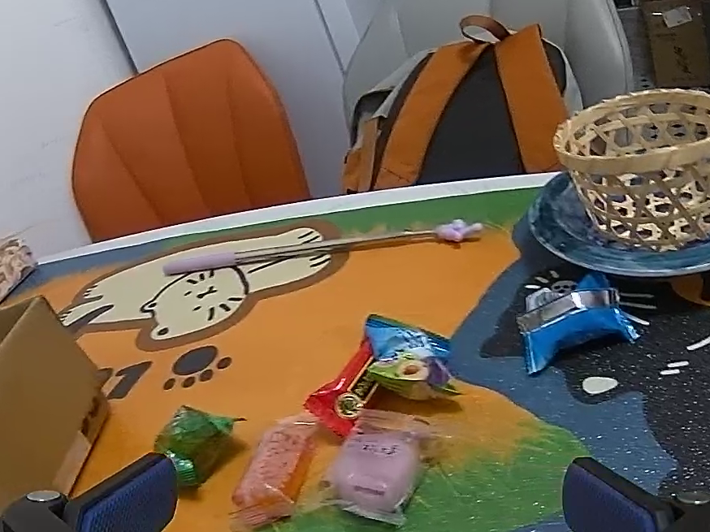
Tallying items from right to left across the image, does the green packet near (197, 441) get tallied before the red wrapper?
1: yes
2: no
2
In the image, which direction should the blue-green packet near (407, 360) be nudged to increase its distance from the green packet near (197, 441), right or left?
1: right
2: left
1
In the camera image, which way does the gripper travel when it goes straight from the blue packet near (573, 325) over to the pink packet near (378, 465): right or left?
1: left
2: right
1
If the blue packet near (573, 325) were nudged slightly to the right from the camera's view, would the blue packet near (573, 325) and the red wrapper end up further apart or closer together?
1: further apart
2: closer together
1
